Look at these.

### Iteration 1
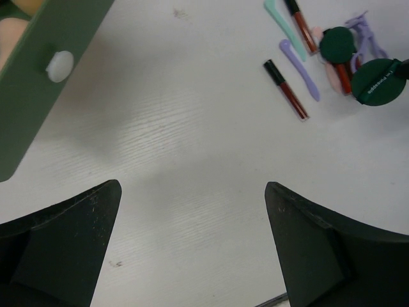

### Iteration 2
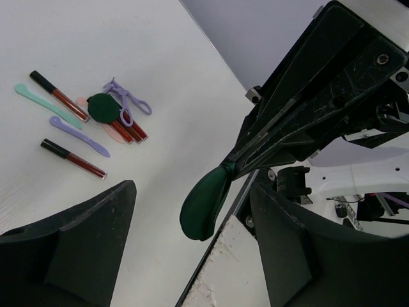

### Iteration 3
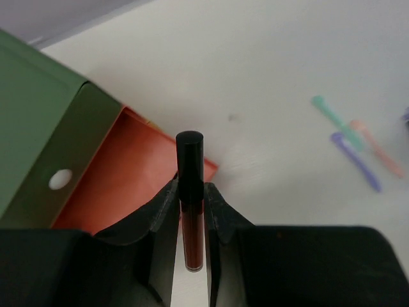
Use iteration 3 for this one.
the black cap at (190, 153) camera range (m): 0.12
